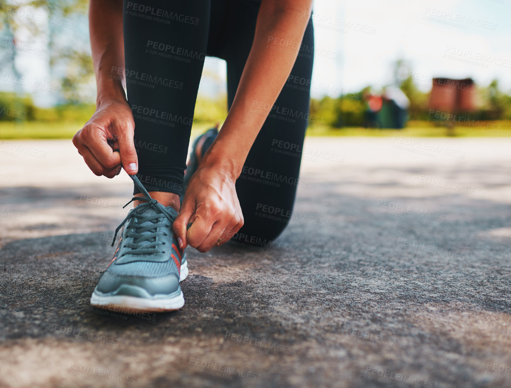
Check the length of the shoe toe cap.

~9 cm

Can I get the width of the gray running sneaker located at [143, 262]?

~9 cm

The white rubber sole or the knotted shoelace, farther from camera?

the knotted shoelace

